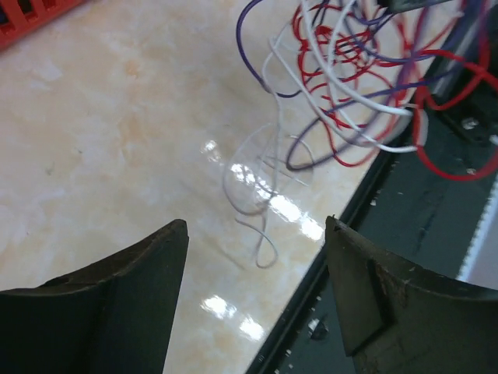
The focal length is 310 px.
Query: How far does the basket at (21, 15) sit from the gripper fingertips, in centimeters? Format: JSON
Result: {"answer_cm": 19.5}
